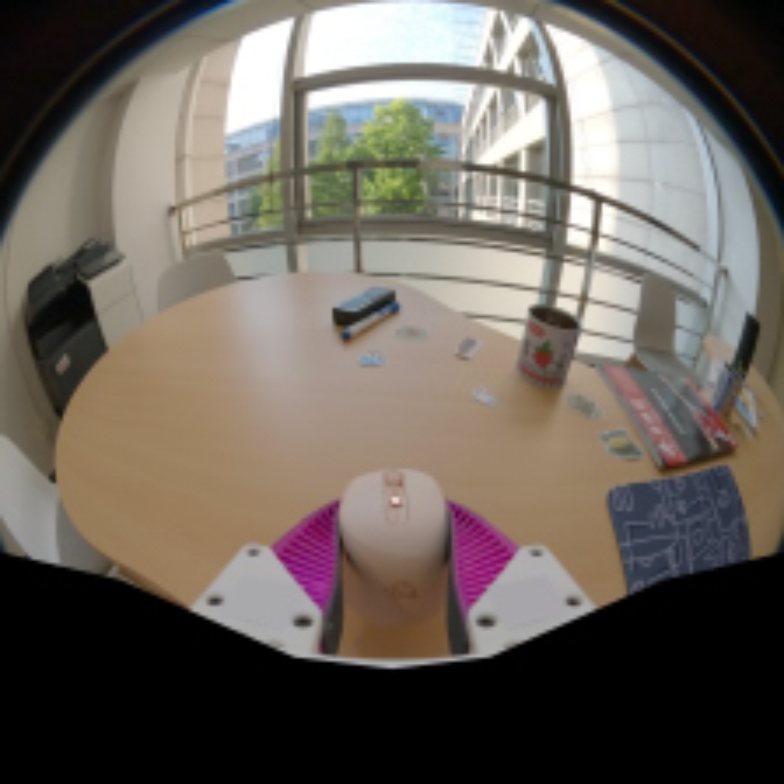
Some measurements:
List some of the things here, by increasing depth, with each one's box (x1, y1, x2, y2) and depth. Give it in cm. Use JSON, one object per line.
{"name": "small sticker", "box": [598, 430, 644, 458], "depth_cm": 27.5}
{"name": "strawberry mug", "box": [518, 304, 581, 388], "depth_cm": 31.8}
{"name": "small sticker", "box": [567, 392, 602, 420], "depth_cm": 33.1}
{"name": "small sticker", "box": [472, 388, 497, 406], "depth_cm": 34.4}
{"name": "small sticker", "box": [360, 350, 385, 368], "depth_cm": 41.1}
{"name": "small sticker", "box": [455, 336, 483, 360], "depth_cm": 44.4}
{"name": "white chair", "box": [158, 252, 234, 312], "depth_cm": 100.5}

